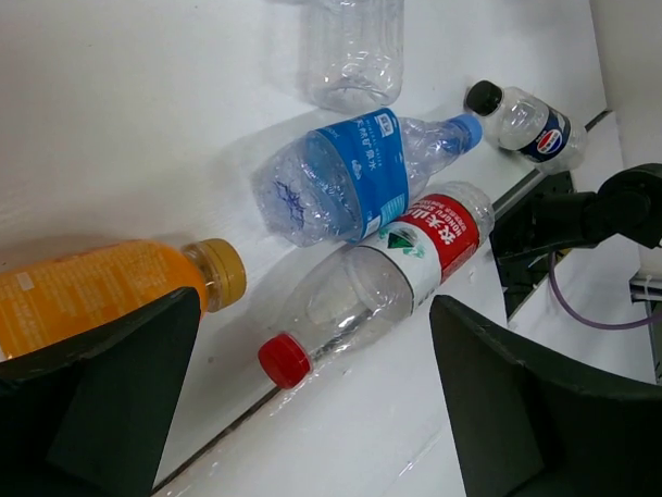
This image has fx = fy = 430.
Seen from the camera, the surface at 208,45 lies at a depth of 26.2 cm.
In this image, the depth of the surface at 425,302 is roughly 38.7 cm.
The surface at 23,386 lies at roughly 6.5 cm from the camera.
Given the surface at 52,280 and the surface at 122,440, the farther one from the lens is the surface at 52,280.
